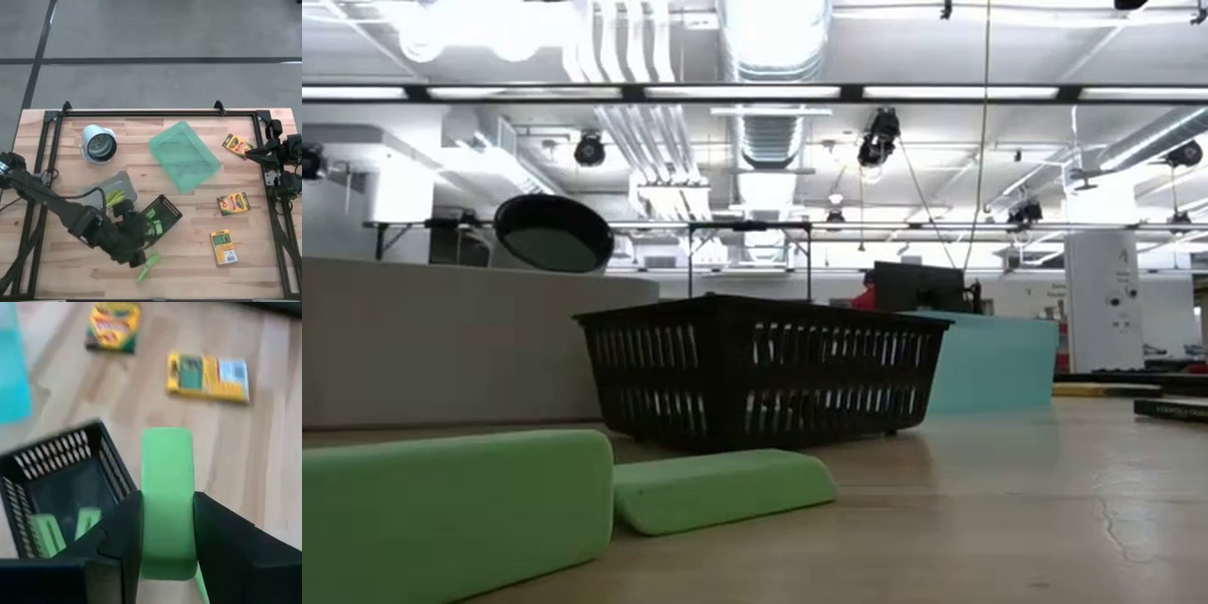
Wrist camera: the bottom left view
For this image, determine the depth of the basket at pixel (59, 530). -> 10.6 inches
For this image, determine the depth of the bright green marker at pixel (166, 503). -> 3.9 inches
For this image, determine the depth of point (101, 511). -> 11.4 inches
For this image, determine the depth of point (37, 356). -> 14.8 inches
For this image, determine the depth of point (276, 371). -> 16.2 inches
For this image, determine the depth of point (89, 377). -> 14.6 inches
